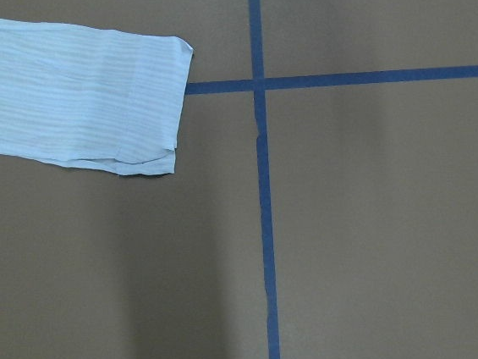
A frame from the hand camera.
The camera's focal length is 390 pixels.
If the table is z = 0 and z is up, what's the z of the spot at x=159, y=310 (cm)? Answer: 0.0
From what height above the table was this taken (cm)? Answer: 34.1
